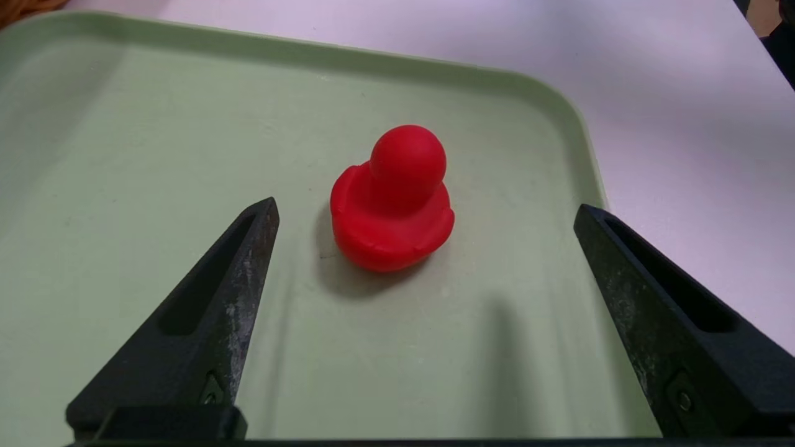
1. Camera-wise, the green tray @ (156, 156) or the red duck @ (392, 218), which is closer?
The red duck
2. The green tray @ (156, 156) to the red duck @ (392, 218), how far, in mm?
107 mm
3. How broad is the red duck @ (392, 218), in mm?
44 mm
